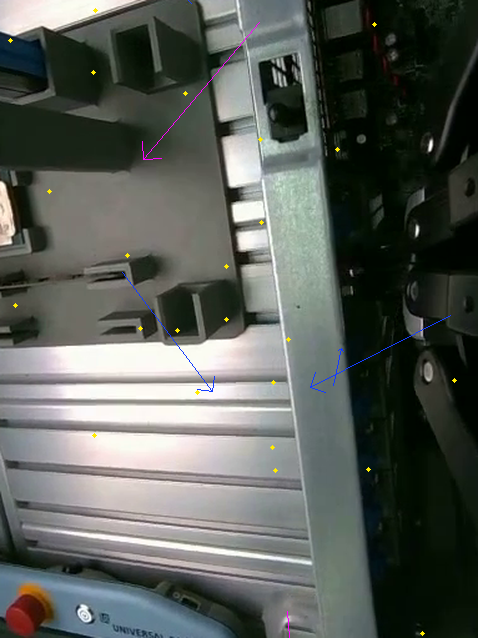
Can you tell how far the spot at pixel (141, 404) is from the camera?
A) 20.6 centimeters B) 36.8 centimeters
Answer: B)
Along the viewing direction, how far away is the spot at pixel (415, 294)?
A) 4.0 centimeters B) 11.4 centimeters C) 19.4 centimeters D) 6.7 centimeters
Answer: B)
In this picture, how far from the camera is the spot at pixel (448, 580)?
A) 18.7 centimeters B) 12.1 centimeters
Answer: A)
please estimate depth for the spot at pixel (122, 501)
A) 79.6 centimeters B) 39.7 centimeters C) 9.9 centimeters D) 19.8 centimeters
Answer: B)
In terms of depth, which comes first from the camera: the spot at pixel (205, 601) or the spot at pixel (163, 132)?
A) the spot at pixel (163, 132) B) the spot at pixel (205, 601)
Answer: A)
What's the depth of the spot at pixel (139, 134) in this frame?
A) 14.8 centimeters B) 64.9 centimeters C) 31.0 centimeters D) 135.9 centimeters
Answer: C)
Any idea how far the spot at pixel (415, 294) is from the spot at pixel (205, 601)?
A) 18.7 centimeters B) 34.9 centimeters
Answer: B)
